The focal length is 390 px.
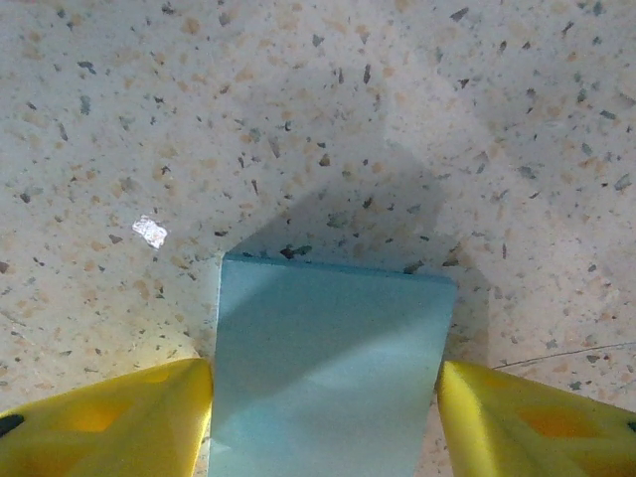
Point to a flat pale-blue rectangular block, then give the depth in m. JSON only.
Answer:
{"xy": [328, 338], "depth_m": 0.083}

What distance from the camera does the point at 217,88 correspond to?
0.076 metres

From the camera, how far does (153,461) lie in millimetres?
66

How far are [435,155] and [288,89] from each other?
0.033 metres

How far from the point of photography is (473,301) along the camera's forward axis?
89 millimetres

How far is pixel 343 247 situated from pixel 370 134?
0.080 feet

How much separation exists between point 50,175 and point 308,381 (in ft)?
0.230

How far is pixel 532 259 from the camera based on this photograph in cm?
8.6

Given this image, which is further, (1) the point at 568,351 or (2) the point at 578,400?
(1) the point at 568,351

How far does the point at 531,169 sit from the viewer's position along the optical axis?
8.1 centimetres

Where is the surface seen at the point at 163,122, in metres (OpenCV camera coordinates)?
(-0.031, -0.023, 0.077)

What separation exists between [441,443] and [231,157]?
3.44 inches

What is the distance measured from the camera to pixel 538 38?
7.4 cm

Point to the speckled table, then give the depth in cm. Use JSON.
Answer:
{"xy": [298, 119], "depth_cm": 7.8}

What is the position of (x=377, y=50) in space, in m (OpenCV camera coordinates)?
(0.011, -0.036, 0.074)

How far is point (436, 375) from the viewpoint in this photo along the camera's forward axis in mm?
86

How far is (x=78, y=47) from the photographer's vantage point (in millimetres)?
73
